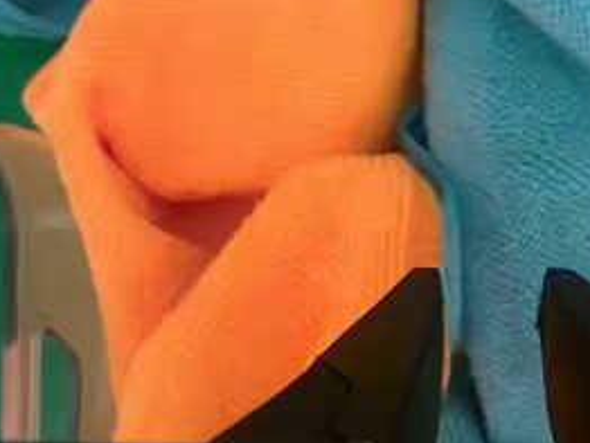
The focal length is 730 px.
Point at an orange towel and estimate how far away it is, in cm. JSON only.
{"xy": [228, 77], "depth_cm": 16.8}
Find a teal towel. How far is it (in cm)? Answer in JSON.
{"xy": [555, 138], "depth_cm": 15.1}
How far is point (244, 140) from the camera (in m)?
0.170
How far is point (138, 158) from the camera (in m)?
0.171
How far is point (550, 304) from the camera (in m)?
0.096
